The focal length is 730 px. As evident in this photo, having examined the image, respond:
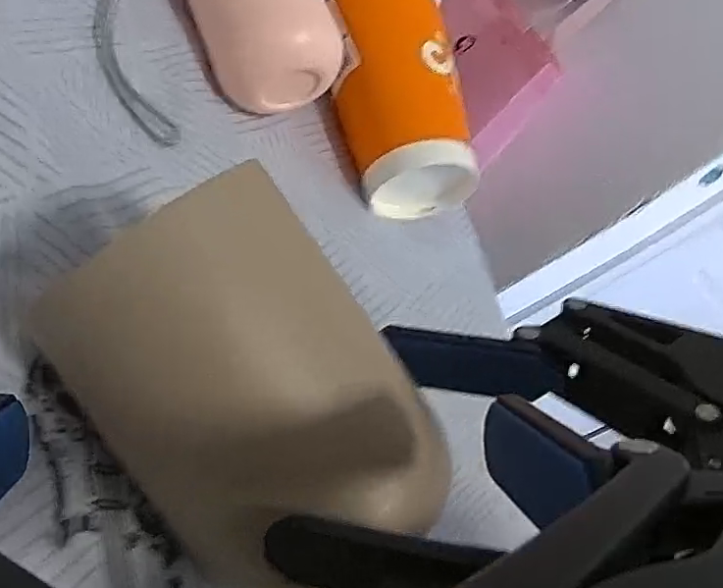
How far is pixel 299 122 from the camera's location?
366 mm

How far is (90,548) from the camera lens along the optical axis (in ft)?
0.561

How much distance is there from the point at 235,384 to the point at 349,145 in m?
0.264

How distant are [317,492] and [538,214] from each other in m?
0.834

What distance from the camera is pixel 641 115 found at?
0.868m

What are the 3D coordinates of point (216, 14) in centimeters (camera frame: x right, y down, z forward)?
(-6.2, -12.3, 30.3)

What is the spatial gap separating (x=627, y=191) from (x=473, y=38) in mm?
298

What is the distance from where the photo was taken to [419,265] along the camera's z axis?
0.398 m

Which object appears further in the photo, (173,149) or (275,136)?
(275,136)

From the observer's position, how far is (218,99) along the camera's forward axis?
1.031 feet

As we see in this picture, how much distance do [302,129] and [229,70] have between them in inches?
2.70

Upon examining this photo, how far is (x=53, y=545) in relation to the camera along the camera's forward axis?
16.3cm

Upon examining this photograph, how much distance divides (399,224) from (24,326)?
9.87 inches

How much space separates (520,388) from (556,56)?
0.846 m

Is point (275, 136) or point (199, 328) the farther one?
point (275, 136)

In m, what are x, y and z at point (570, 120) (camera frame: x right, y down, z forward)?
(0.282, -0.224, 0.930)

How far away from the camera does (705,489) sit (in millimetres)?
94

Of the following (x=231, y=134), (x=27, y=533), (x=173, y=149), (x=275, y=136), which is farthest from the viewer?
(x=275, y=136)

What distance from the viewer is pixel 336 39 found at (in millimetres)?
316

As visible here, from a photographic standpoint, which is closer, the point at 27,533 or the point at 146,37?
the point at 27,533

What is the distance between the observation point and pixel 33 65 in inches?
9.15

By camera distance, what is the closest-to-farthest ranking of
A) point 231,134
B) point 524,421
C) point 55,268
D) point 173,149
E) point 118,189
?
point 524,421
point 55,268
point 118,189
point 173,149
point 231,134

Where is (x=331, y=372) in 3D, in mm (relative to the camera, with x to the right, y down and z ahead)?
(-7, 17, 163)
